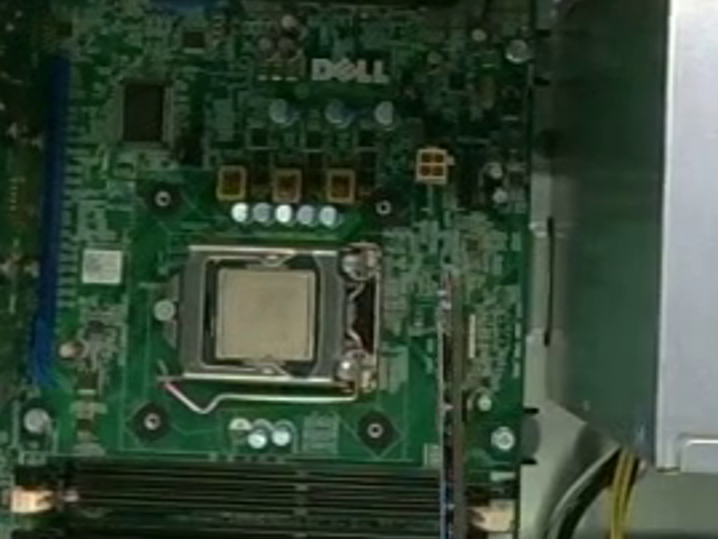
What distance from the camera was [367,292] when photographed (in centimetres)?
35.3

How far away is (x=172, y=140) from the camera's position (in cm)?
35.8

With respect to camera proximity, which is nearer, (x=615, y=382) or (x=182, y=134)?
(x=615, y=382)

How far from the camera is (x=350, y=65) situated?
0.356 m

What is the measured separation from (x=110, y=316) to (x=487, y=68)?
0.151m

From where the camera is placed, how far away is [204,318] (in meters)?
0.352

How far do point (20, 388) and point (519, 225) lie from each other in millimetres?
175

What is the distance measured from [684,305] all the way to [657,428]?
26 mm

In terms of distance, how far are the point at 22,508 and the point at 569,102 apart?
0.215 meters

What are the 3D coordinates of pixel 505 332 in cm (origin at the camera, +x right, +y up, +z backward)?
(4.9, -2.1, -35.5)

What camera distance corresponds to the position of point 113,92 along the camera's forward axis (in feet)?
1.176

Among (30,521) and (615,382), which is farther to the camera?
(30,521)

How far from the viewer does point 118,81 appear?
35.9 centimetres

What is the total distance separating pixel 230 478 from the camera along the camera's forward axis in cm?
35.0

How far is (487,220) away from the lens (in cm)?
35.6

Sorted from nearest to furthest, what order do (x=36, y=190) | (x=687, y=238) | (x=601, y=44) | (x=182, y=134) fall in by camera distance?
(x=687, y=238)
(x=601, y=44)
(x=36, y=190)
(x=182, y=134)

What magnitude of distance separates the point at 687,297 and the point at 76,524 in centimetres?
22.2

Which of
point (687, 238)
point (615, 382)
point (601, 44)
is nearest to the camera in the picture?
point (687, 238)

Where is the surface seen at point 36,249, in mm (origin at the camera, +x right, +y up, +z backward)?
(-102, 7, -338)

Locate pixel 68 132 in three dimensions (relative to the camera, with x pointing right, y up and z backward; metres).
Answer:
(-0.098, 0.047, -0.359)

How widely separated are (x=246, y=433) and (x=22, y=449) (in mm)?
74

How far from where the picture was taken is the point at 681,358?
0.705 ft

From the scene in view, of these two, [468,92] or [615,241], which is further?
[468,92]
